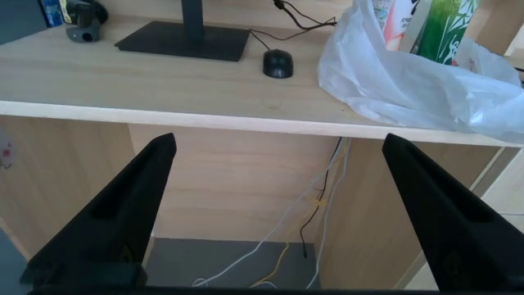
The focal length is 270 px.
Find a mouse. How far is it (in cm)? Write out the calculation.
Position in the image: (277, 57)
Edge pixels: (264, 63), (292, 63)
Size in the image = 292 - 264 = 28 px
Actual size: about 4.8 cm
Distance = focal length * actual size / size in the image = 270 * 4.8 / 28 = 46.3 cm
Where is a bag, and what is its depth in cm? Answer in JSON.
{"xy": [408, 91], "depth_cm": 31.2}
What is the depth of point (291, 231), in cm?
118.6
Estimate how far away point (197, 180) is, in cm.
102.4
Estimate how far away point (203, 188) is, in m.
1.05
